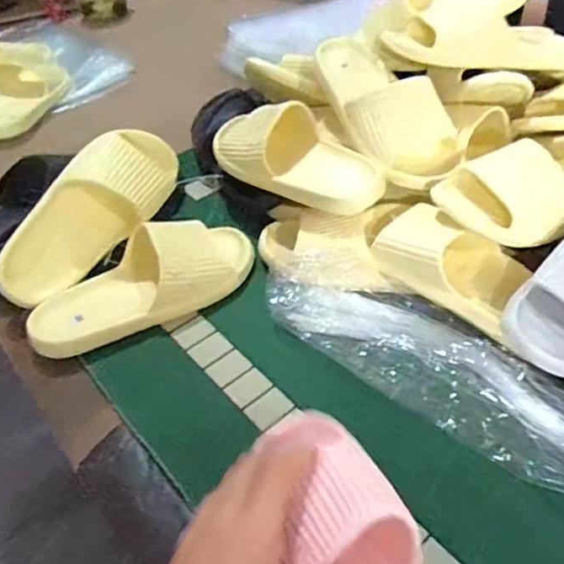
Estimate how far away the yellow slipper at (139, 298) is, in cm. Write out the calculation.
Opposite edges: (28, 339), (243, 232)
True span across the view ~ 25.7 cm
Span in the image = sqrt((243 - 28)**2 + (339 - 232)**2) = 240 px
Focal length ~ 570 px
Distance from the camera = focal length * true span / span in the image = 570 * 25.7 / 240 = 61.0 cm
